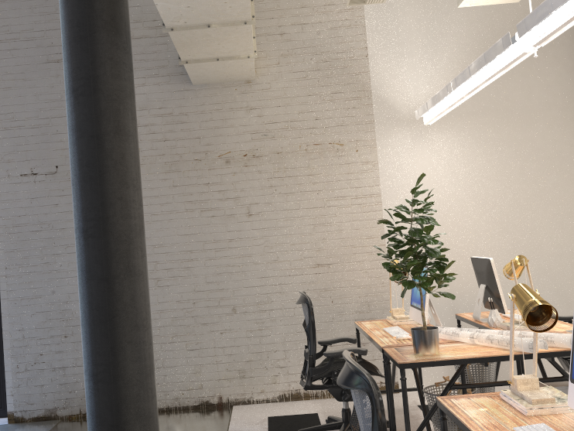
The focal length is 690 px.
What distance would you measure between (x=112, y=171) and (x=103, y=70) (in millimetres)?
756

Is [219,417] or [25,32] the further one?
[25,32]

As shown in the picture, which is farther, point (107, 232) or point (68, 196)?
point (68, 196)

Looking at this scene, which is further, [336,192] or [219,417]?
[336,192]

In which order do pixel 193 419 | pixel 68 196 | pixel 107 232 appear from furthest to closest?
pixel 68 196, pixel 193 419, pixel 107 232

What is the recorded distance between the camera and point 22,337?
6.29 meters

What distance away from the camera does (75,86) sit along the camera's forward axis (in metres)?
4.99

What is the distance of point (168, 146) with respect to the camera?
6.39m

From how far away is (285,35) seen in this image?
6459mm

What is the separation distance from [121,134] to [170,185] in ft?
4.57

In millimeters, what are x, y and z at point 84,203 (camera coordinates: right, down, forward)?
(-1484, -90, 4958)

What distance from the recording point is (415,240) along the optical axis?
410cm

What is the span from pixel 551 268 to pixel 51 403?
4779mm

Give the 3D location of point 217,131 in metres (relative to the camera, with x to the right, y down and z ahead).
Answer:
(-0.65, -0.79, 6.41)

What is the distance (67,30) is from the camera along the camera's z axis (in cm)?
503

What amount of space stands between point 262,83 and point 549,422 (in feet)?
14.6

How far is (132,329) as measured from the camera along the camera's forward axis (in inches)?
196

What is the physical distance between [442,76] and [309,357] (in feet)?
10.3

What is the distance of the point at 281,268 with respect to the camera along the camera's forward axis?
6383mm

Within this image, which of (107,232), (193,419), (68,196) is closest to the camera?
(107,232)

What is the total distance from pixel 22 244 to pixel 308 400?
3024 millimetres

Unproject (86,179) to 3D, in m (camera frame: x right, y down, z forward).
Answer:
(-1.47, -0.27, 4.95)

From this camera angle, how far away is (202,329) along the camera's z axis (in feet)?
20.8
